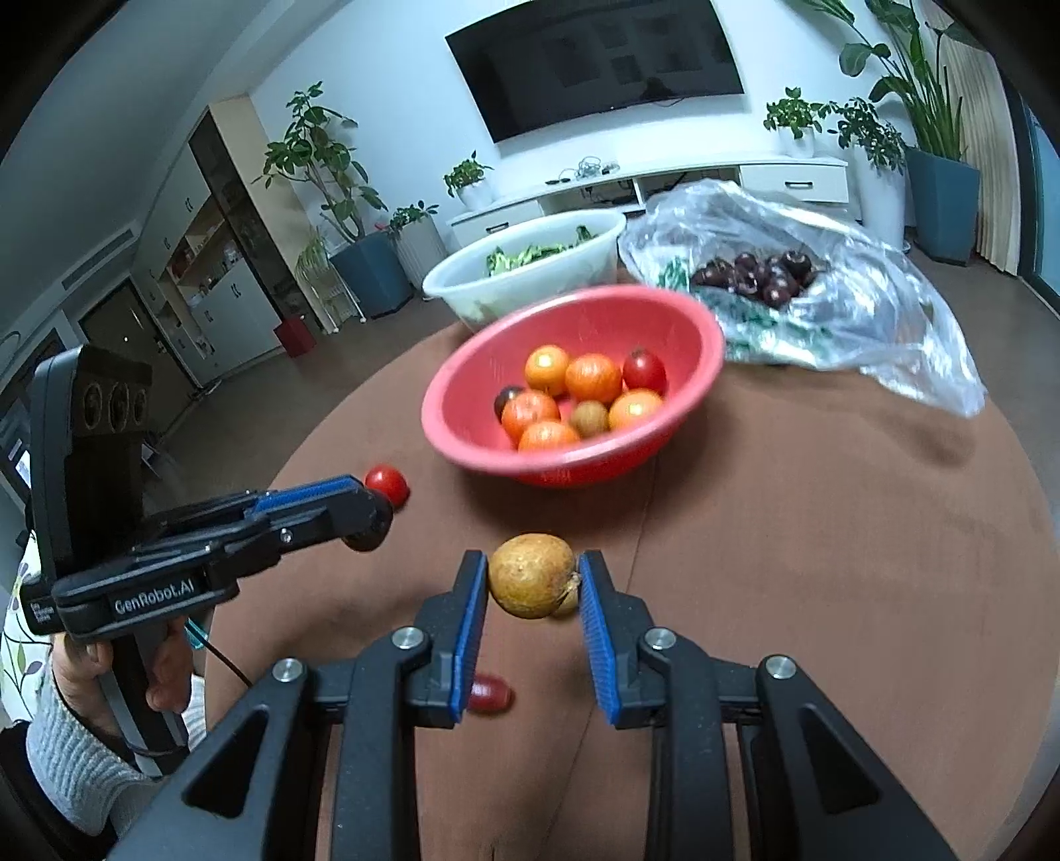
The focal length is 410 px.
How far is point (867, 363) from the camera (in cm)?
18.0
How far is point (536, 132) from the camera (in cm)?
167.1
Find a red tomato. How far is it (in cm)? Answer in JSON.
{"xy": [388, 476], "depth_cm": 27.8}
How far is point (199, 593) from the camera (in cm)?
8.8
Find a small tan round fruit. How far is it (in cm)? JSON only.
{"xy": [531, 569], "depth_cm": 11.2}
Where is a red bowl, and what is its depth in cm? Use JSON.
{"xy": [613, 321], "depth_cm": 30.5}
